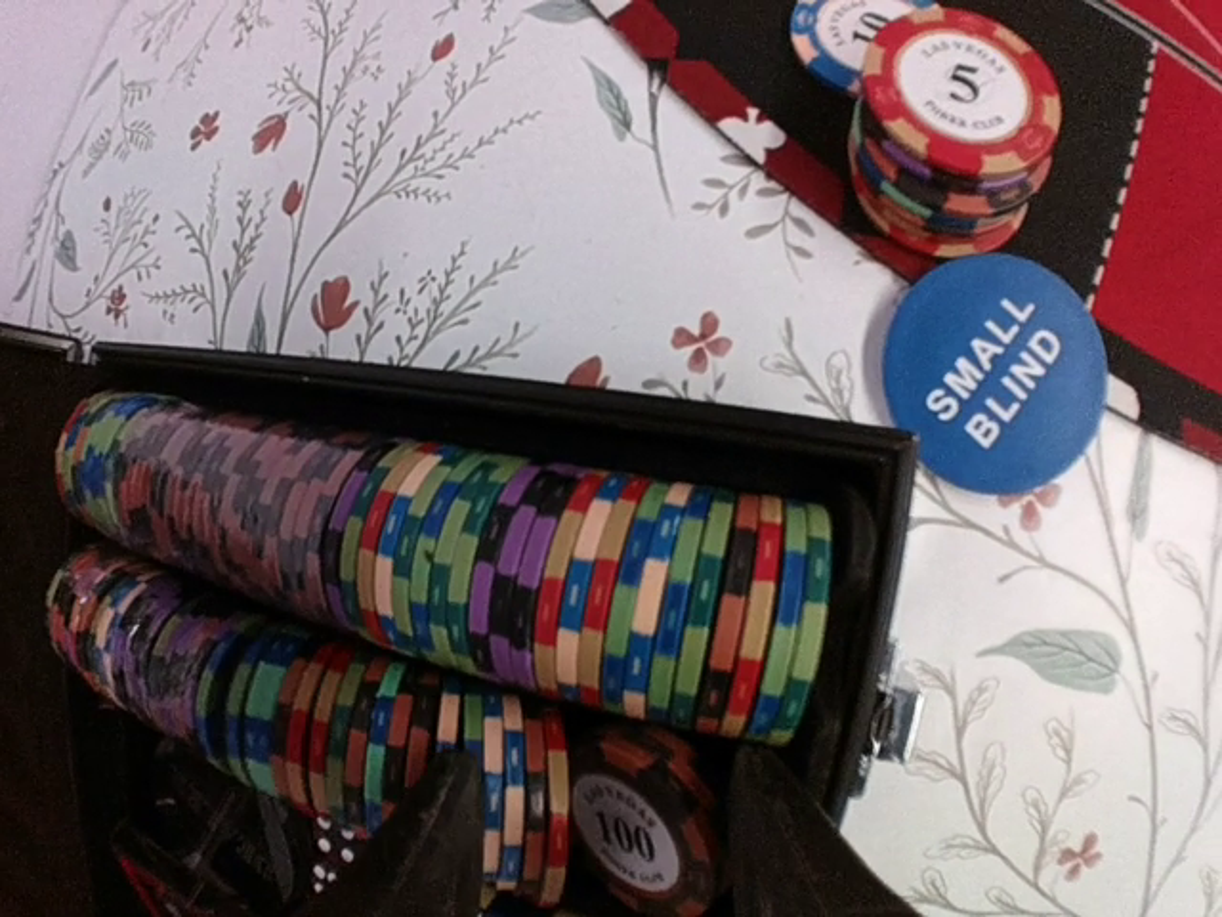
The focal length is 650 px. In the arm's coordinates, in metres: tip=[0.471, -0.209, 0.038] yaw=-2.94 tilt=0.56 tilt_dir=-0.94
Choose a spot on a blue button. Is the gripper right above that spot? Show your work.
Blue button: at (995, 362)
Going straight down, the gripper lands at: (606, 779)
Offset right in the picture ≈ 0.070 m
Offset up in the picture ≈ 0.069 m
Picture right, in the arm's axes = (cos(yaw), sin(yaw)) = (cos(-2.94), sin(-2.94)) = (-0.980, -0.200)
Picture up, in the arm's axes = (-sin(yaw), cos(yaw)) = (0.200, -0.980)
Move = offset right · picture right + offset up · picture up = 0.070 · (-0.980, -0.200) + 0.069 · (0.200, -0.980) = (-0.055, -0.082) m
Target = tip + move = (0.471, -0.209) + (-0.055, -0.082) = (0.416, -0.291) m
Length of the move = √((-0.055)² + (-0.082)²) = 0.099 m
Lined up (within 0.02 m)? 0.099 ≥ 0.02, so no
